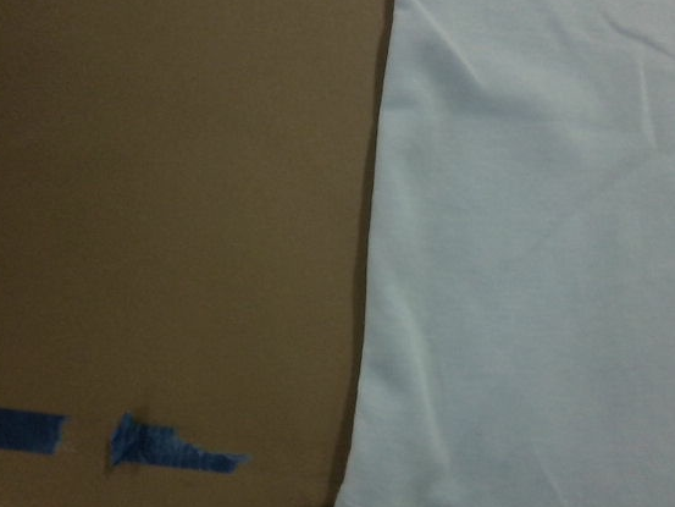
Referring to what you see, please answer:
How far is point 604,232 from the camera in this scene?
171mm

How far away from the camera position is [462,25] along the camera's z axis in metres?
0.174

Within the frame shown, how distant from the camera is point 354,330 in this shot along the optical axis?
161 mm

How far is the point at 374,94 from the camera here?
169 mm

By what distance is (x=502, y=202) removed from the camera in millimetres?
169

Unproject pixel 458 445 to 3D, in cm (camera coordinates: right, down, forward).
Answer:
(3.4, 5.3, 15.9)

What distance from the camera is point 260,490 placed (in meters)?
0.153

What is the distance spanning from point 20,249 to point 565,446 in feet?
0.530

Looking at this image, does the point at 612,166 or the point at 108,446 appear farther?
the point at 612,166

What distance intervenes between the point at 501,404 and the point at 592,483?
0.034m

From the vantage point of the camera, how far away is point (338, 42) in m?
0.170

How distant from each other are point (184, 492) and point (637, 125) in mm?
171

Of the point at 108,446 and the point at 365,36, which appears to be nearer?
the point at 108,446

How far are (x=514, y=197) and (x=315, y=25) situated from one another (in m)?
0.079

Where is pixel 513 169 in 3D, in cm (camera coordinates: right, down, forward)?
(5.3, -2.5, 17.0)

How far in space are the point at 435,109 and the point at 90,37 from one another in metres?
0.103

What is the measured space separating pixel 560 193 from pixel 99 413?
0.476 feet

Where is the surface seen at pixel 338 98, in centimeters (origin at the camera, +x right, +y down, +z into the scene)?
(0.0, -4.6, 16.8)

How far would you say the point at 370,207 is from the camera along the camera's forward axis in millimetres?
165

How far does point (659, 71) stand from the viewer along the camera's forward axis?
17.9 cm
